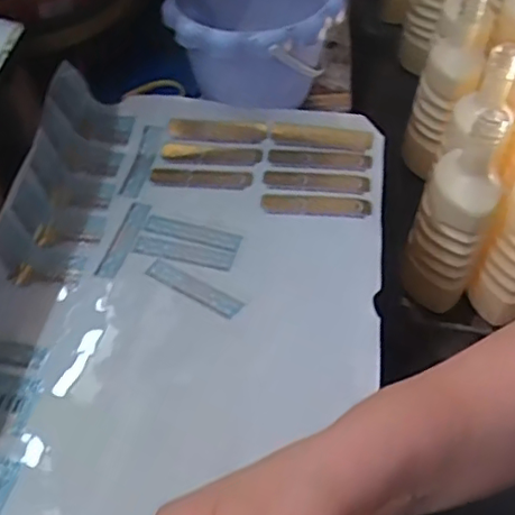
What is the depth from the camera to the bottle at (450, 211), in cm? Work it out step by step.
Edges: (494, 109), (423, 307)
True span parallel to the image plane: about 22.7 cm
Span in pixels = sqrt((494 - 423)^2 + (307 - 109)^2) = 210 px
Focal length: about 640 px
Depth = focal length * true span / span in pixels = 640 * 22.7 / 210 = 69.2 cm
